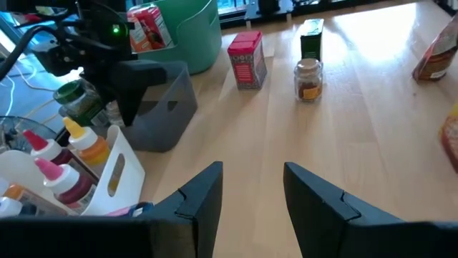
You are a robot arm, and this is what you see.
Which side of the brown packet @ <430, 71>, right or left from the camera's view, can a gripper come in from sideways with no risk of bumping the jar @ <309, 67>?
right
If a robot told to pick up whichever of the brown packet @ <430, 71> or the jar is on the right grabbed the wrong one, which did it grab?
the jar
